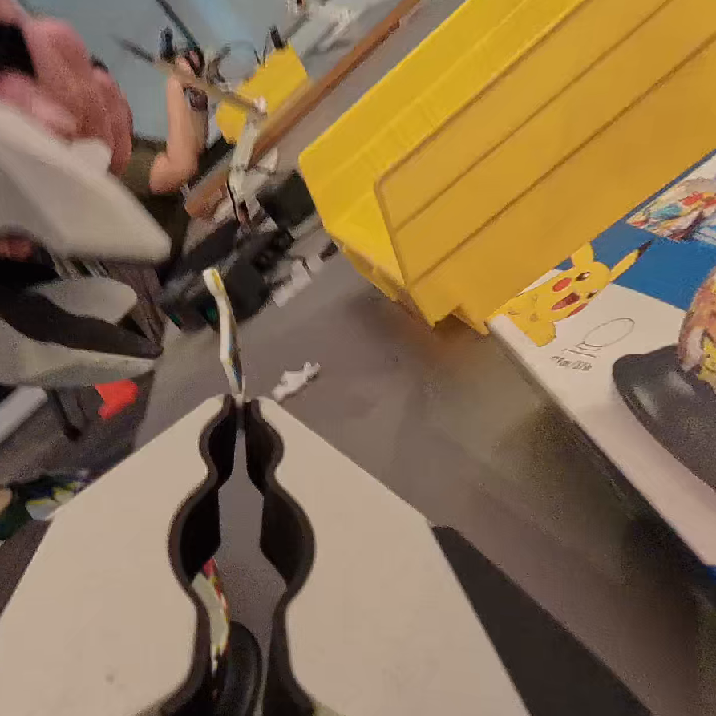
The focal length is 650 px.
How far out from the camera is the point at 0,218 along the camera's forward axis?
0.154 metres

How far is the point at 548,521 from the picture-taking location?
9.18 inches

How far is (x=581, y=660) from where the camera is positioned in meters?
0.076

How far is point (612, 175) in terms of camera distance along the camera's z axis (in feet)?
1.107

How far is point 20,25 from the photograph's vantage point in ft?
0.680

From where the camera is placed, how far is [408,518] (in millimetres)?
97

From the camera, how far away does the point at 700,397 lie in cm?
17.3

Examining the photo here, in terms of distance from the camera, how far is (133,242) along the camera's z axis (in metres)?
0.155

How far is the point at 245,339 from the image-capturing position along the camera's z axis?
0.632 metres
